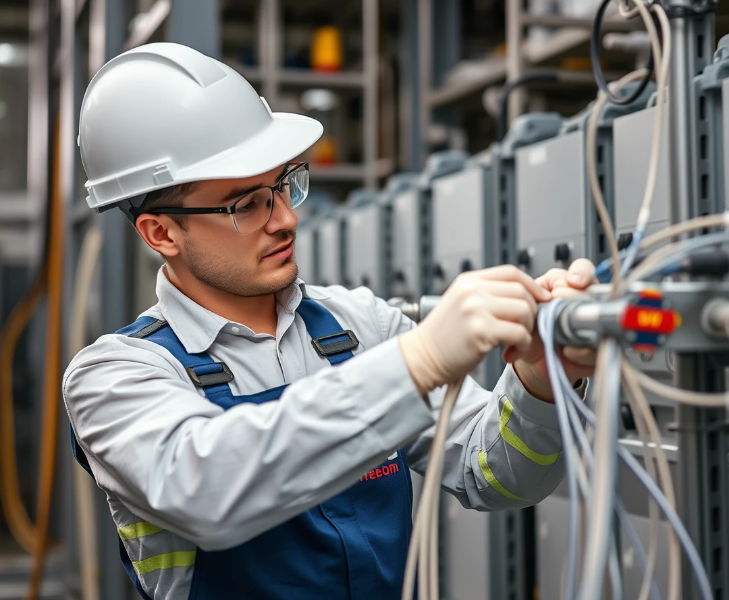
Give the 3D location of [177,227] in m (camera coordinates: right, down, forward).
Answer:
(-0.25, -0.10, 1.13)

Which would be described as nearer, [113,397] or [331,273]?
[113,397]

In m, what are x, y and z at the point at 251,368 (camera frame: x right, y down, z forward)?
(-0.14, 0.09, 1.09)

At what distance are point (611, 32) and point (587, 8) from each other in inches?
6.0

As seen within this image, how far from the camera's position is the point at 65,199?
3.38 meters

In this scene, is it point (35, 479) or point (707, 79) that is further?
point (35, 479)

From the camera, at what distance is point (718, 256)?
29.0 inches

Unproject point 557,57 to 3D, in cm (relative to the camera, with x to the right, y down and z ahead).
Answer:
(68, -86, 304)

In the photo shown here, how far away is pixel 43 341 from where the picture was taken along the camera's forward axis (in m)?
4.91

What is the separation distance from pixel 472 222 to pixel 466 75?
188cm

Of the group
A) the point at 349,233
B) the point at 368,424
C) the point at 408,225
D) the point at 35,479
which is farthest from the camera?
the point at 35,479

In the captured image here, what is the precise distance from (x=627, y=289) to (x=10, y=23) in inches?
212

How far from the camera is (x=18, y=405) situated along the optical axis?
16.6 feet

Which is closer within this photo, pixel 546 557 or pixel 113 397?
pixel 113 397

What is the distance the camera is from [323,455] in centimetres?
81

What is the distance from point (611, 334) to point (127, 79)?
72 centimetres

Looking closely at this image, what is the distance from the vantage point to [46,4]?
460 cm

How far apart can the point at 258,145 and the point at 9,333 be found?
12.1 ft

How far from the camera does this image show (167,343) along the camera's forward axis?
105 centimetres

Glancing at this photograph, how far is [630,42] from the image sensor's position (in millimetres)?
1865

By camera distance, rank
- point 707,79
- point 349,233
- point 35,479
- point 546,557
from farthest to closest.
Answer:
point 35,479
point 349,233
point 546,557
point 707,79

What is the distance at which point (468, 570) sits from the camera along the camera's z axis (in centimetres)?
200

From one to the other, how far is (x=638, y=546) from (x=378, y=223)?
1801 mm
